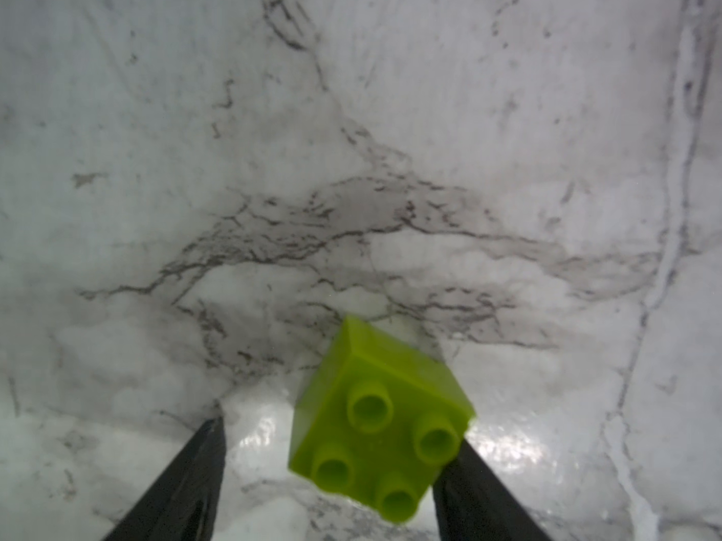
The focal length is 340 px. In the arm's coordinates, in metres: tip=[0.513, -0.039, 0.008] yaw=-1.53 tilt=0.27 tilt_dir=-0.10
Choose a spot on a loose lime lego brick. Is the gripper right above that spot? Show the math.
Loose lime lego brick: pixel (378, 416)
Where the gripper would land: (321, 434)
Offset right in the image: about 0.011 m
Offset up in the image: about 0.023 m
Image right, in the arm's axes = (cos(yaw), sin(yaw)) = (cos(-1.53), sin(-1.53)) = (0.041, -0.999)
Image up, in the arm's axes = (-sin(yaw), cos(yaw)) = (0.999, 0.041)
Move = offset right * image right + offset up * image up = 0.011 * (0.041, -0.999) + 0.023 * (0.999, 0.041) = (0.023, -0.010) m
New position = tip + move = (0.513, -0.039) + (0.023, -0.010) = (0.536, -0.049) m
Distance to move = sqrt(0.023^2 + (-0.010)^2) = 0.025 m
Lined up (within 0.02 m)? 0.025 >= 0.02, so no
